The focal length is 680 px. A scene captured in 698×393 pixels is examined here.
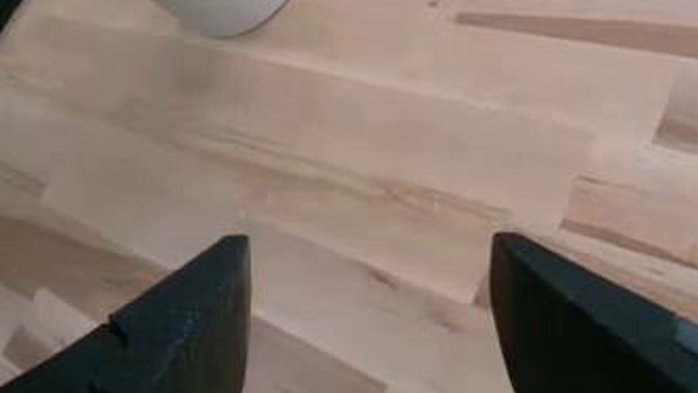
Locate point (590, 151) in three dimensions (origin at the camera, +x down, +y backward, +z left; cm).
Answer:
(-2.0, -29.8, -10.4)

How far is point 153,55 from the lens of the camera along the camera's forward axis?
0.452 meters

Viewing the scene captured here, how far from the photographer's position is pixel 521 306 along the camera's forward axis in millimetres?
94

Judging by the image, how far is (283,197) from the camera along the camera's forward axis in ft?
1.173

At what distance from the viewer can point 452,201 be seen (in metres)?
0.315

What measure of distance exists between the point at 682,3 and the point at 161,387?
12.35 inches

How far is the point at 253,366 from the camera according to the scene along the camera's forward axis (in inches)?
12.75

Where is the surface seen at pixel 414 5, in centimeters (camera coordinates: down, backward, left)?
(-10.6, -37.3, -3.6)

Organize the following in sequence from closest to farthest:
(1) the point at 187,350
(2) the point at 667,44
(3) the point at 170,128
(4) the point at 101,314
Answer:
(1) the point at 187,350 → (2) the point at 667,44 → (4) the point at 101,314 → (3) the point at 170,128

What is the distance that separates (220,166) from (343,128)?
0.078 metres

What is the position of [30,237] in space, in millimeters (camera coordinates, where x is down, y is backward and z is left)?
(26, -429, 206)

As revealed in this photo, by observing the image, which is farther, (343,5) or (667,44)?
(343,5)

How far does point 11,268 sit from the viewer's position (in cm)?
42.4

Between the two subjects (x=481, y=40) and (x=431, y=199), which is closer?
(x=431, y=199)

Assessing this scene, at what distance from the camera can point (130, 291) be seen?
37.5cm

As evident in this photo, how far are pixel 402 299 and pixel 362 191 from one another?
2.36 inches

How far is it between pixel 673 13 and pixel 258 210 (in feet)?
0.723

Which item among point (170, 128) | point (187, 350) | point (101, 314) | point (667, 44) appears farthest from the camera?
point (170, 128)

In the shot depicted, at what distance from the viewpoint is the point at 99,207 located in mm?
413

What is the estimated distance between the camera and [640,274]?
0.269 metres

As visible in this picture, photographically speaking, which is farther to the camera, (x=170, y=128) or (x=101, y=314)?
(x=170, y=128)

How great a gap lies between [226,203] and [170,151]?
0.063m

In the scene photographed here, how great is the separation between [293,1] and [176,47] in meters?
0.090
